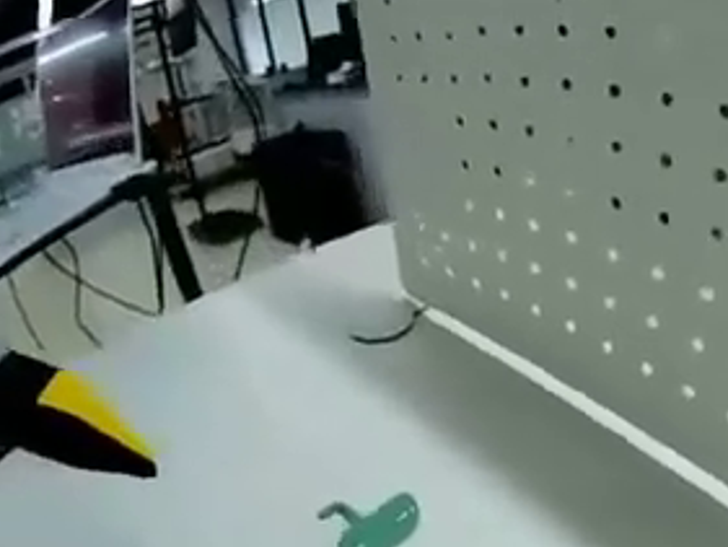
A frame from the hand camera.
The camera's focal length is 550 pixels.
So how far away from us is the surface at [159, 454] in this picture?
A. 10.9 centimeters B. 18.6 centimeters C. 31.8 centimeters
C. 31.8 centimeters
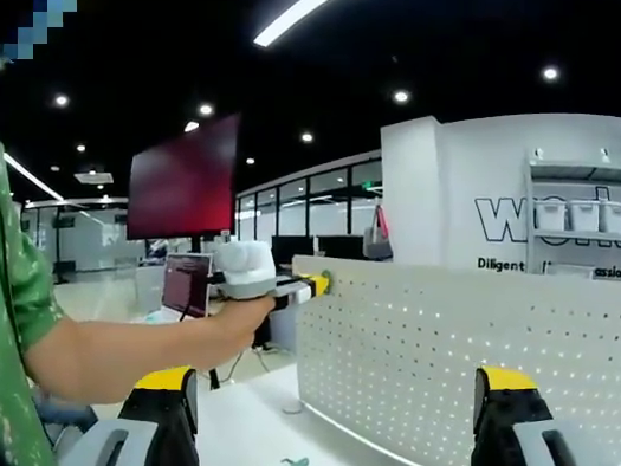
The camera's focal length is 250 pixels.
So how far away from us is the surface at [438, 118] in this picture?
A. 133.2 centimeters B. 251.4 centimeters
B. 251.4 centimeters
